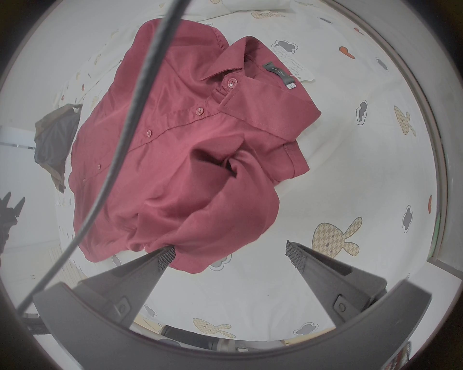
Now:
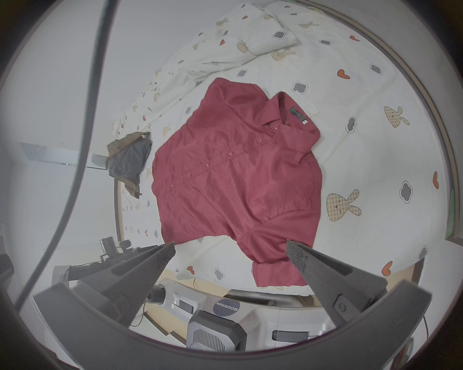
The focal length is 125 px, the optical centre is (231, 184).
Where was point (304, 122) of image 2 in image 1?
[290, 86]
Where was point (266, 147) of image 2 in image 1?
[210, 122]
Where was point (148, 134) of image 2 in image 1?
[80, 106]
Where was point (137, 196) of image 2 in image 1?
[62, 190]
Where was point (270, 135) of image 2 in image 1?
[219, 100]
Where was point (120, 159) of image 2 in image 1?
[44, 140]
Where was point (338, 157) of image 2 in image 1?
[341, 160]
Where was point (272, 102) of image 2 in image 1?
[234, 46]
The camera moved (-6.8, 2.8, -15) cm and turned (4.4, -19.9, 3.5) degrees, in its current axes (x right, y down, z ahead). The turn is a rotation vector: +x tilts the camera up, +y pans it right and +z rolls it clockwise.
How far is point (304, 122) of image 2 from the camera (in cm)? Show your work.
Same point in image 1: (290, 86)
Lens distortion: too large to triangulate
Depth by eye ≈ 24.6 cm
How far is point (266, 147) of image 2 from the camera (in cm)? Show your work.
Same point in image 1: (210, 122)
Lens distortion: too large to triangulate
Depth by eye ≈ 30.1 cm
